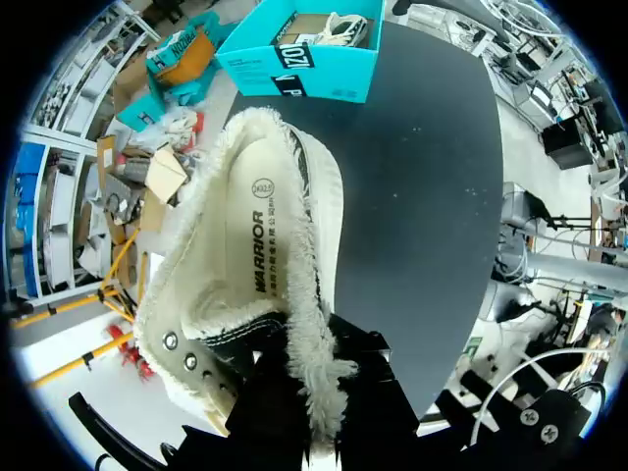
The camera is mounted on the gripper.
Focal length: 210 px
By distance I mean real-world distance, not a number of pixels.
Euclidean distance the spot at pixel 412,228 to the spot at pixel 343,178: 6.4 in
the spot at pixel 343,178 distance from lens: 14.8 in
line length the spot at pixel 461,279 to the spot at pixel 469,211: 5.8 in
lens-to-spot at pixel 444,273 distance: 14.6 in
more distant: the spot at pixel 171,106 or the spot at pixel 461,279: the spot at pixel 171,106
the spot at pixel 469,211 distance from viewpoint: 14.1 in
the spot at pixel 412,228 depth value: 14.6 in
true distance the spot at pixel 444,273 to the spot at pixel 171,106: 72.0 in
